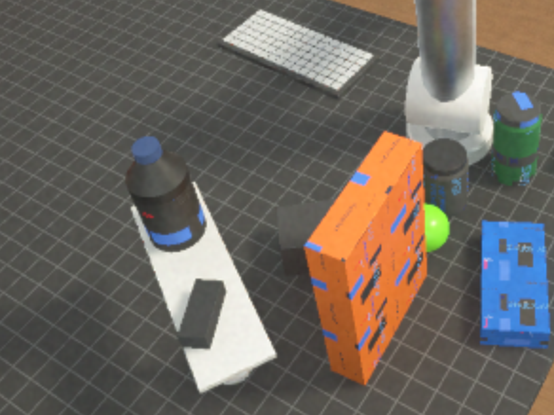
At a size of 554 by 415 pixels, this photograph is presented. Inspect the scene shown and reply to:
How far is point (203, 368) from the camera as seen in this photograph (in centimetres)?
85.2

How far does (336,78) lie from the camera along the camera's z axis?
1404 mm

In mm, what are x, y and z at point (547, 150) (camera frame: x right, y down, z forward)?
(438, -91, 1237)

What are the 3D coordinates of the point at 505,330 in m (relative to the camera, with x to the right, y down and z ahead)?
(0.294, 0.158, 1.009)

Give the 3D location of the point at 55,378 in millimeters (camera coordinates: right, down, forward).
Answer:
(-294, 226, 1127)

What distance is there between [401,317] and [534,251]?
20.6 cm

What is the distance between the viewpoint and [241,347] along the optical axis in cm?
86.0

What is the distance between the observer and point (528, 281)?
104.7 centimetres

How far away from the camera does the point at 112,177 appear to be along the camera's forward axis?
135.6 cm

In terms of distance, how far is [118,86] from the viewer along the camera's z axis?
151.0cm

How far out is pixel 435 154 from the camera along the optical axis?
1125 mm

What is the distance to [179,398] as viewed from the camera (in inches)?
42.30

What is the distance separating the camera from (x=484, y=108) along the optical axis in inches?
47.13
